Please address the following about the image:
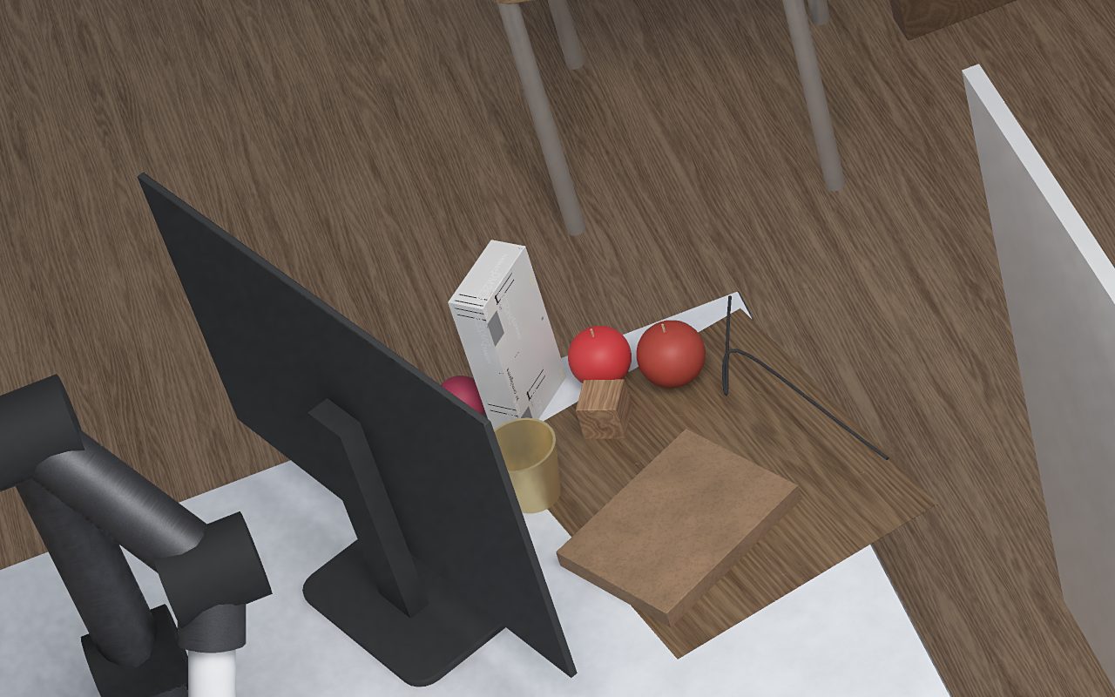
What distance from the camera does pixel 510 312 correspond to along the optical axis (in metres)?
3.632

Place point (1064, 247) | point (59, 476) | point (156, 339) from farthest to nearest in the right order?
point (156, 339) → point (1064, 247) → point (59, 476)

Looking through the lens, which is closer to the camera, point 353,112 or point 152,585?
point 152,585

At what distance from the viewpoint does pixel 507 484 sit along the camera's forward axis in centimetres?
315.6

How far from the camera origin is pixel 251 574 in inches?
124.48

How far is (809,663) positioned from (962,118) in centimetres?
174.8

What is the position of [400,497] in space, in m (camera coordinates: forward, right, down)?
(3.424, -0.156, 0.148)

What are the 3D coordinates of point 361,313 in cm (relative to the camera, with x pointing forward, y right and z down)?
(498.2, -28.3, -5.1)

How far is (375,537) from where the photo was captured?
3.475 meters

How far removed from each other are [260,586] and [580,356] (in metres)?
0.646

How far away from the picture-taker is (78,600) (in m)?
3.317

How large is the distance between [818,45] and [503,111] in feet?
1.589

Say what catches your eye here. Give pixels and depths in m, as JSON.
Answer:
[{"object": "box", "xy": [507, 334], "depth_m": 3.636}, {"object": "cup", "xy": [530, 462], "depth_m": 3.656}]

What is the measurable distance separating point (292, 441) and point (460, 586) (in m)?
0.277

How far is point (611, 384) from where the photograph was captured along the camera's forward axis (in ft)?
12.062

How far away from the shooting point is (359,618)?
3.566m

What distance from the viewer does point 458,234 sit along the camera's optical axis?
5.057 m

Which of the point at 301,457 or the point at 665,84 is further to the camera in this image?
the point at 665,84
